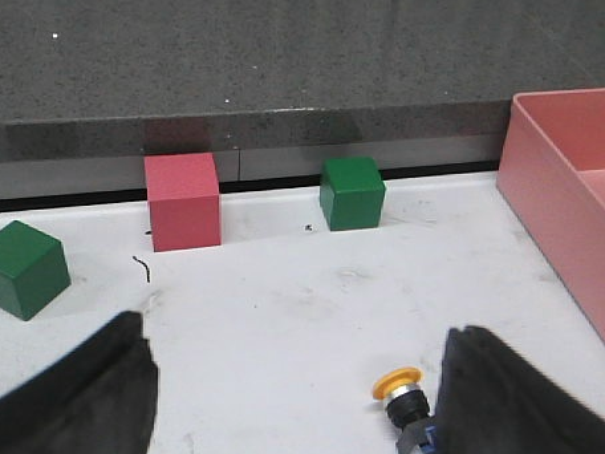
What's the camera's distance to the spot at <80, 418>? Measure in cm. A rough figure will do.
approx. 8 cm
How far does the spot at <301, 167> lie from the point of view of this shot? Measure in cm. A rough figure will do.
approx. 64 cm
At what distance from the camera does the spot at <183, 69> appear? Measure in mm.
approx. 620 mm
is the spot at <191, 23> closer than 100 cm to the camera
yes
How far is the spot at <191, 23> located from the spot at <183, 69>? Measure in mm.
approx. 95 mm
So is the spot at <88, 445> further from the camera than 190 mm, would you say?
no
